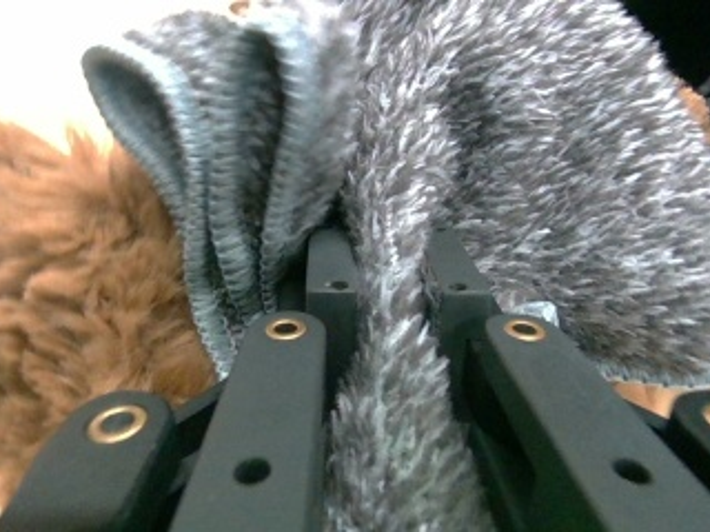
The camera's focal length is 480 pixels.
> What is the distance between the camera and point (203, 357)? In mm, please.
135 millimeters
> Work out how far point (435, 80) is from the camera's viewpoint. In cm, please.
10.7 centimeters
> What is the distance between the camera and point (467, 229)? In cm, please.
12.8 centimeters
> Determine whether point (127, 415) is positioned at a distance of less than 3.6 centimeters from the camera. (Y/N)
N
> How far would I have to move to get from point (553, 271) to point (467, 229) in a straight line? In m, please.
0.024 meters
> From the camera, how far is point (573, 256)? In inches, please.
4.7 inches
